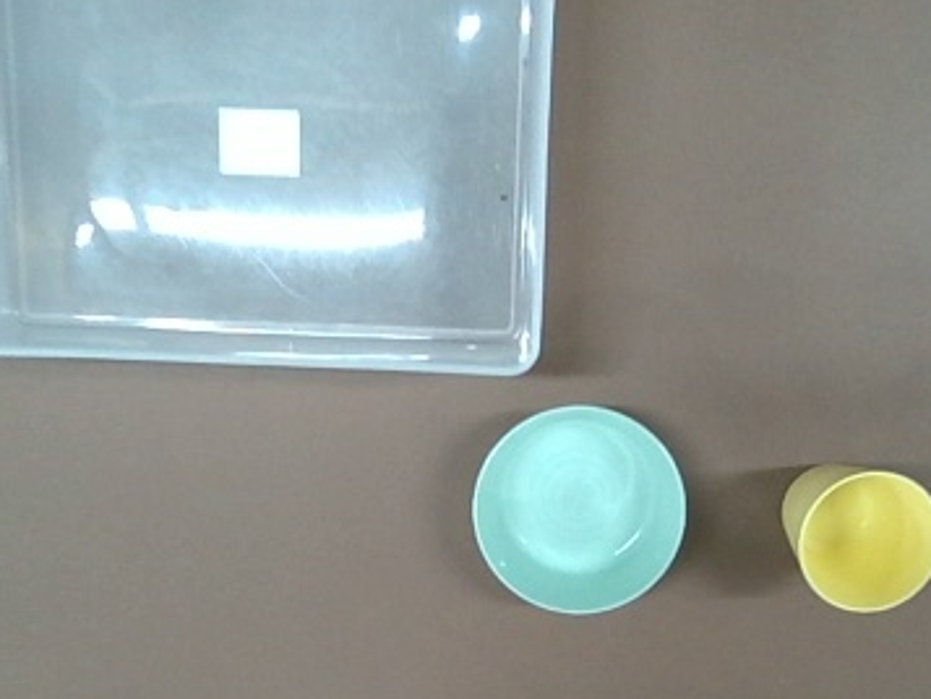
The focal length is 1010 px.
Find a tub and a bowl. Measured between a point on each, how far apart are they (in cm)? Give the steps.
Tub: at (204, 342), depth: about 57.9 cm
Bowl: at (577, 507), depth: about 61.2 cm
Gap in the image plane: about 23.5 cm
Depth gap = 61.2 - 57.9 = 3.3 cm
Distance = sqrt(gap in the image plane^2 + depth gap^2) = sqrt(23.5^2 + 3.3^2) = 23.7 cm
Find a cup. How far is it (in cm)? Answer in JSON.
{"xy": [864, 541], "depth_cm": 57.8}
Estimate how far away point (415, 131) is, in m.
0.571
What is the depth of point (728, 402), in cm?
60.1
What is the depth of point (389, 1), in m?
0.558
